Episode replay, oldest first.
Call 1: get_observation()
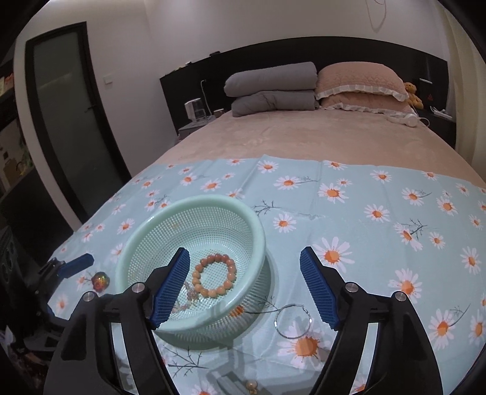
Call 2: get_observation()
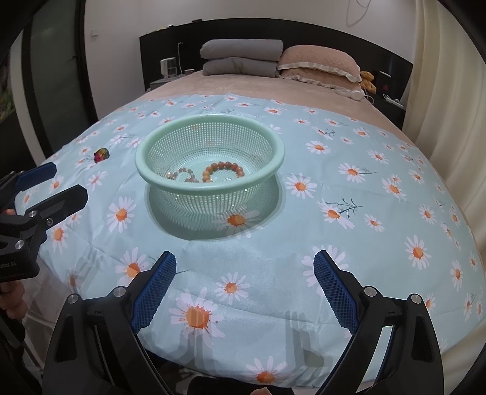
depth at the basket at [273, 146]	25.9 cm
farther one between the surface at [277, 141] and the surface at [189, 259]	the surface at [277, 141]
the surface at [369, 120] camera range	63.9 cm
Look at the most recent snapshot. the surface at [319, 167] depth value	33.9 cm
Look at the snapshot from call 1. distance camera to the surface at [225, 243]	30.3 cm
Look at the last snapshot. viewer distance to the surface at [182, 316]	16.6 cm
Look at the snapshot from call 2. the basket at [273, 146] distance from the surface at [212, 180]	11.0 cm
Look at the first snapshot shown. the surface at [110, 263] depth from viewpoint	31.7 cm
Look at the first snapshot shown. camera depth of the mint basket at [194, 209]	29.7 cm
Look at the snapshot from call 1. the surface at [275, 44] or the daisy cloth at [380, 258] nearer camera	the daisy cloth at [380, 258]
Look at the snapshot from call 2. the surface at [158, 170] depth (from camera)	27.4 cm
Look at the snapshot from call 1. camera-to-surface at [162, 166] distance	72.4 cm
